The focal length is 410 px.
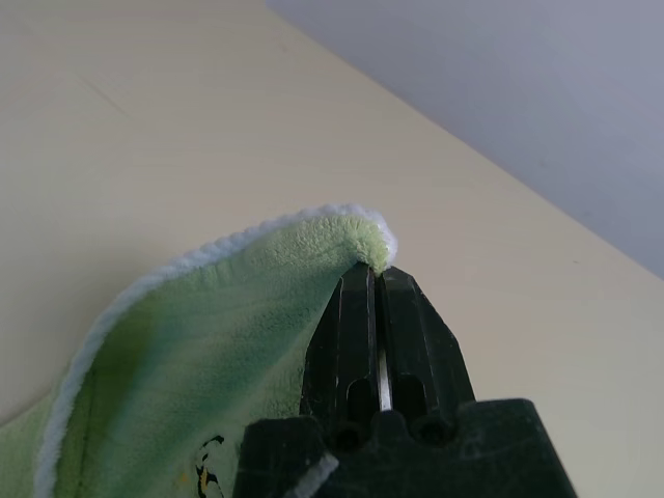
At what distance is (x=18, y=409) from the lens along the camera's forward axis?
25.6cm
